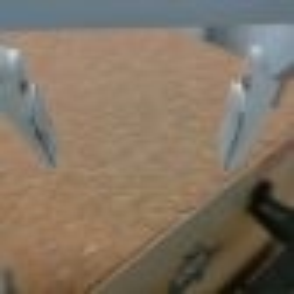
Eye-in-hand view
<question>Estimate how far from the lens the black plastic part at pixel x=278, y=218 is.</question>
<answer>Approximately 34.8cm.</answer>
